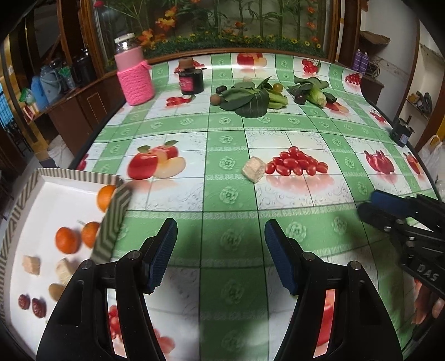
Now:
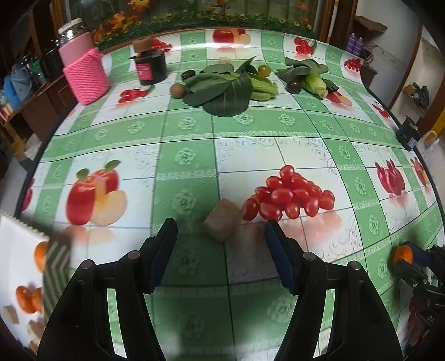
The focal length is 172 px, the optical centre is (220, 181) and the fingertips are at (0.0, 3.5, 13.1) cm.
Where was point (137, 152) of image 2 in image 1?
[190, 136]
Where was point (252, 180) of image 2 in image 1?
[271, 153]
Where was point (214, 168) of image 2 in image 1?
[246, 146]
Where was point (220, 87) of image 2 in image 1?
[247, 98]
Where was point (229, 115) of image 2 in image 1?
[253, 117]
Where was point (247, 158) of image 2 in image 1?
[267, 141]
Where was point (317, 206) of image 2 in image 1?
[315, 170]
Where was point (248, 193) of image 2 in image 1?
[268, 160]
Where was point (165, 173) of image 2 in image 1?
[213, 147]
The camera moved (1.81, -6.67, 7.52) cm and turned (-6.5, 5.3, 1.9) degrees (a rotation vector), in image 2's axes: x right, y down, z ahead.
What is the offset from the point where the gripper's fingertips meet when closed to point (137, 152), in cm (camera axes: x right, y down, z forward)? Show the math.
Match in image 1: (190, 136)
Lens distortion: small
With the camera's turn undone = (190, 136) rotated by (6.5, -5.3, -1.9) degrees = (170, 115)
Disparity in y = 115 - 152 = -37 px
Pixels from centre = 115 - 181 = -66 px
Depth = (focal length × move down - pixels from centre × move ahead) / disparity = (172 × (-6.67) - (-66) × 7.52) / (-37) = (-1147.24 - (-496.32)) / (-37) = -650.92 / (-37) = 17.6 cm
Right of the camera ≈ -9.3 cm
Down from the camera ≈ -3.3 cm
From the fingertips = (right, down, depth) - fingertips = (-9.3, -3.3, 17.6) - (0.0, 3.5, 13.1) = (-9.3, -6.8, 4.5) cm
Between the fingers? no
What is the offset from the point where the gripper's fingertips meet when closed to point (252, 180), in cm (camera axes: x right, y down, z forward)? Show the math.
Match in image 1: (271, 153)
Lens distortion: small
With the camera's turn undone = (271, 153) rotated by (6.5, -5.3, -1.9) degrees = (254, 132)
Disparity in y = 132 - 180 = -48 px
Pixels from centre = 132 - 181 = -49 px
Depth = (focal length × move down - pixels from centre × move ahead) / disparity = (172 × (-6.67) - (-49) × 7.52) / (-48) = (-1147.24 - (-368.48)) / (-48) = -778.76 / (-48) = 16.2 cm
Right of the camera = (x - centre x) × depth / focal length = (252 - 220) × 16.2 / 172 = 3.0 cm
Down from the camera = (y - centre y) × depth / focal length = (180 - 181) × 16.2 / 172 = -0.1 cm
From the fingertips = (right, down, depth) - fingertips = (3.0, -0.1, 16.2) - (0.0, 3.5, 13.1) = (3.0, -3.6, 3.1) cm
Between the fingers? no
